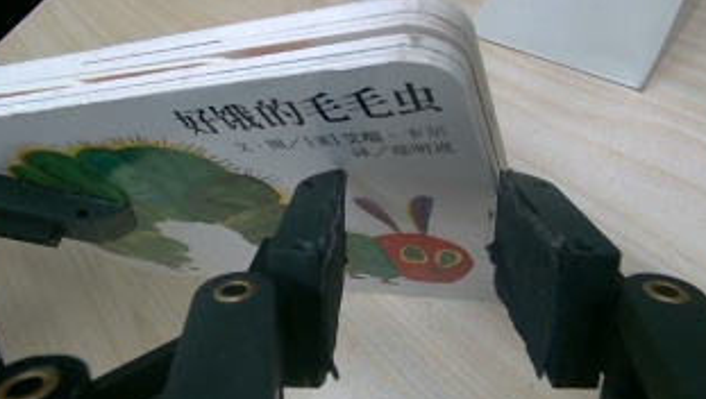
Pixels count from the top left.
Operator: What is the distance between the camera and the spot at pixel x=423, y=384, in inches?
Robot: around 7.0 in
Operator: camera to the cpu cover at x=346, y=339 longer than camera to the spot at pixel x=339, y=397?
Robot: not in this picture
